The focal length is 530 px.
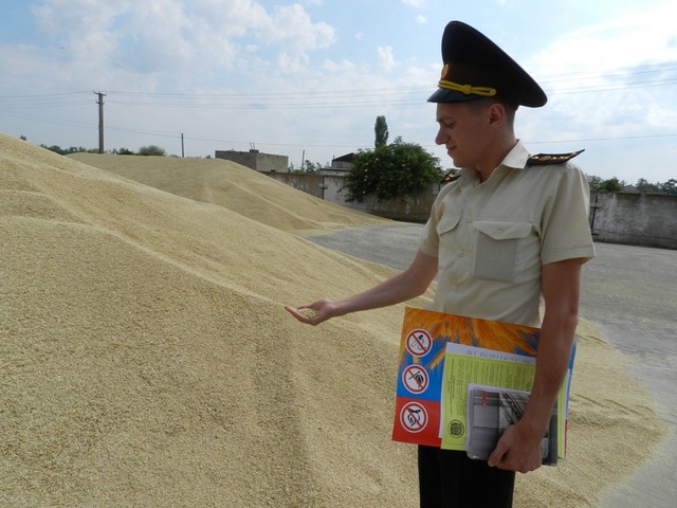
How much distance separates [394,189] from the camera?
21.7 meters

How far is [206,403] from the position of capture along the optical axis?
2287mm

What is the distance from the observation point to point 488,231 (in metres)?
1.26

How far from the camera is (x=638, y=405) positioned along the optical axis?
3723mm

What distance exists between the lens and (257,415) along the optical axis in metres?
2.33

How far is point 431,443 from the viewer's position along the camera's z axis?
4.02 feet

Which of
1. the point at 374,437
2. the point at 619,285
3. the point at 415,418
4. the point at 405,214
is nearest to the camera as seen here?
the point at 415,418

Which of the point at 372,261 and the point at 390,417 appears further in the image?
the point at 372,261

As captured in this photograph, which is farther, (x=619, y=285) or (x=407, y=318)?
(x=619, y=285)

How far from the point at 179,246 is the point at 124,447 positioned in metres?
2.01

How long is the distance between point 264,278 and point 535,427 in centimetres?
296

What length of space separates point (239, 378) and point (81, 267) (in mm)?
1024

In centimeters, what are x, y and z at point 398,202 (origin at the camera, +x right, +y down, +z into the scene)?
(248, -213, 2198)

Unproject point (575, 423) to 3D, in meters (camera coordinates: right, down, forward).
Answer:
(1.46, 1.04, 3.26)

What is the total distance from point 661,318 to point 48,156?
24.0ft

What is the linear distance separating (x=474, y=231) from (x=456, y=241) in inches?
3.0

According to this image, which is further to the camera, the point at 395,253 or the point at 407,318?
the point at 395,253

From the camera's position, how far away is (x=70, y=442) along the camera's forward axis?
195 centimetres

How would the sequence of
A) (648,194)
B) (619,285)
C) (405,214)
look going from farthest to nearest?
(405,214) > (648,194) > (619,285)

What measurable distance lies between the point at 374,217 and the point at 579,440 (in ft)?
54.3

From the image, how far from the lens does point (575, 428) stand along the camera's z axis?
10.5 ft

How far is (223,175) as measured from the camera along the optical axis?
17.4m

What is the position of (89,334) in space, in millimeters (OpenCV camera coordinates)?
(-1104, 359, 2348)
